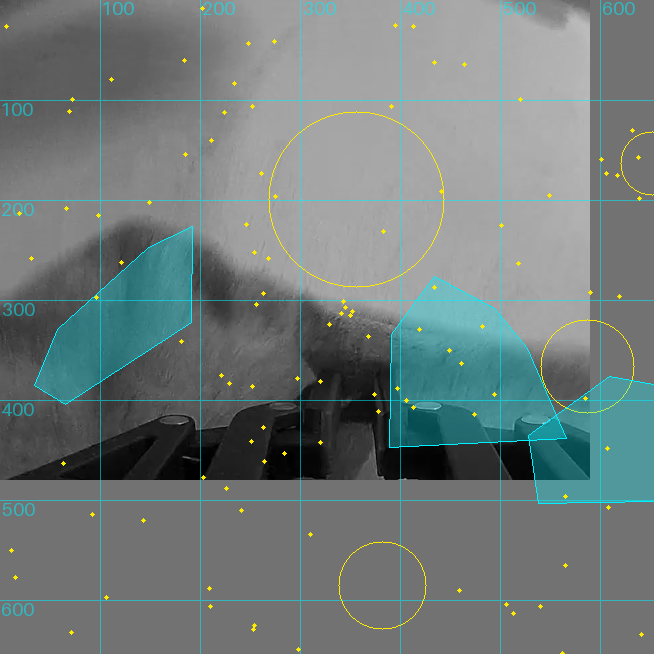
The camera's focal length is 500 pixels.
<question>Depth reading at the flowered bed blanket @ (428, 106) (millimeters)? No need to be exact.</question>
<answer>305</answer>
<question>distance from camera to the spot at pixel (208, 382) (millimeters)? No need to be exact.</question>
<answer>144</answer>
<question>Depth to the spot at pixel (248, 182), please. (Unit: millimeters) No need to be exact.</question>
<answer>240</answer>
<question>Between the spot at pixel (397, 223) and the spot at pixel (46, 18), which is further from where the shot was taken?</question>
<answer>spot at pixel (46, 18)</answer>
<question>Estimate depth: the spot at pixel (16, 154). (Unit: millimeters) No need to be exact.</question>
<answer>243</answer>
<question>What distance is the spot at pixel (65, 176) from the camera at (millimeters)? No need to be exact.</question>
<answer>233</answer>
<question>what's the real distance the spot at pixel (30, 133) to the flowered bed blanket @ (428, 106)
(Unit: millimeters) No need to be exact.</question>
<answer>245</answer>
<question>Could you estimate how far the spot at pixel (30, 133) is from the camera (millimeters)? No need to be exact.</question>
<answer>256</answer>
